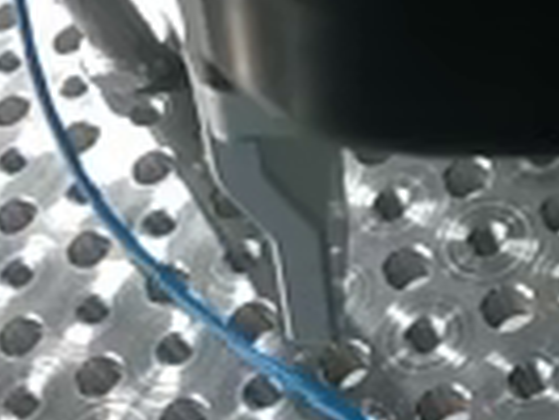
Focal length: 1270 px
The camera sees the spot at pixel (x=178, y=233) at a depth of 238 mm.
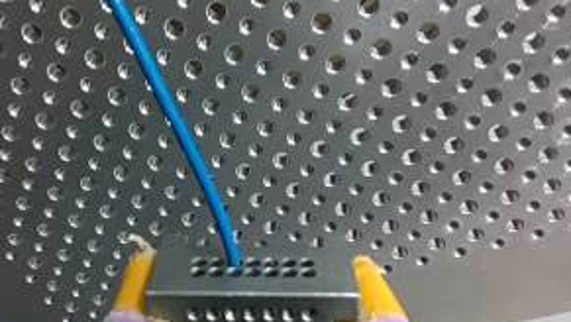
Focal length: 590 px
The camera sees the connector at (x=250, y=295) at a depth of 110 mm.
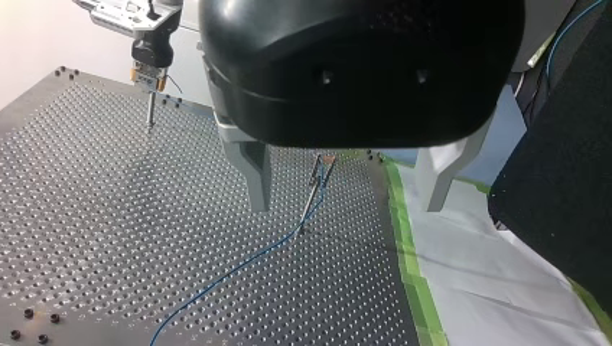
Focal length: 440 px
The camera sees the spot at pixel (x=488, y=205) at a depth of 1153 mm.
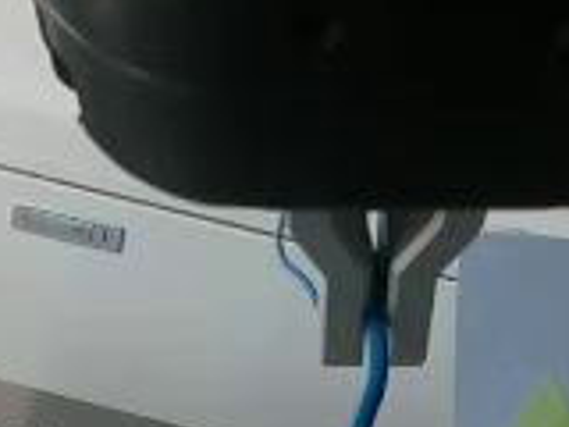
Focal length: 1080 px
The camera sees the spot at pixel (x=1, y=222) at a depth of 1123 mm.
